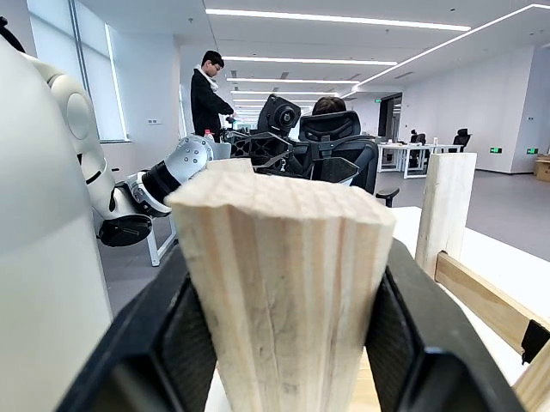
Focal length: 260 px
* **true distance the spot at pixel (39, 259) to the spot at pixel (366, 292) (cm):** 20.7
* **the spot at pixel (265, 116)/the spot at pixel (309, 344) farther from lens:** spot at pixel (265, 116)
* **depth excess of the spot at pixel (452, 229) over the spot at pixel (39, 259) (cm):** 8.9
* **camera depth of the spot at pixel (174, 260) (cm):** 6.5
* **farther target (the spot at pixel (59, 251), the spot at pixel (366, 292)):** spot at pixel (59, 251)
